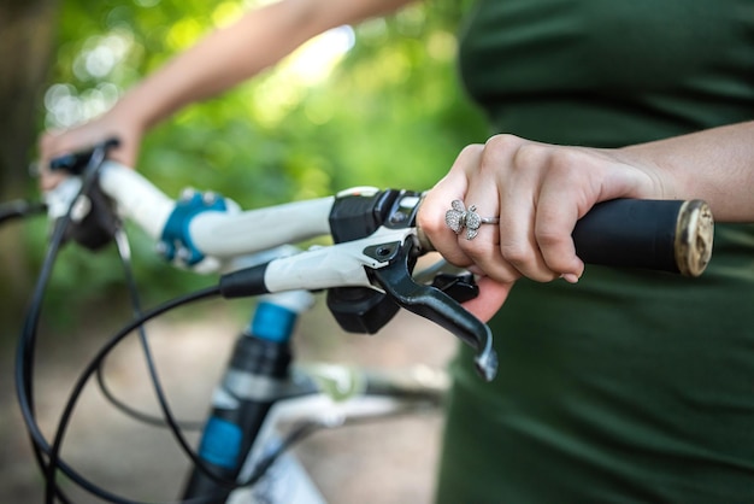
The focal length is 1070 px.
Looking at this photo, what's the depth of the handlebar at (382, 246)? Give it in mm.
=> 509 mm
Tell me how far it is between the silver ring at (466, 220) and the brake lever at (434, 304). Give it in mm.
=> 43 mm
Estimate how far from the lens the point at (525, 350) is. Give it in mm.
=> 744 mm
